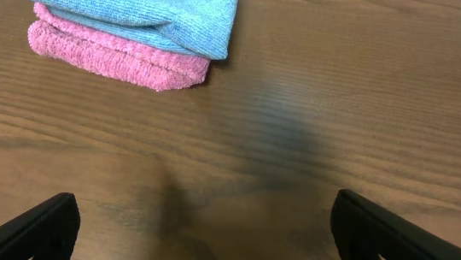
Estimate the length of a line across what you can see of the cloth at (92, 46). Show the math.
True size: about 14.5 cm
Edge pixels: (31, 26), (201, 82)
Size in the image = sqrt((201 - 31)^2 + (82 - 26)^2) = 179 px
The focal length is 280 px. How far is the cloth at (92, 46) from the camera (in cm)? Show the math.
Distance = focal length * true size / size in the image = 280 * 14.5 / 179 = 22.7 cm
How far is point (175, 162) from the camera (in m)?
0.193
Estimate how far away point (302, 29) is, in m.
0.253
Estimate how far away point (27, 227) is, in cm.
7.3
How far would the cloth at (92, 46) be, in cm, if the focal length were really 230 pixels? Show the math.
Distance = focal length * true size / size in the image = 230 * 14.5 / 179 = 18.6 cm
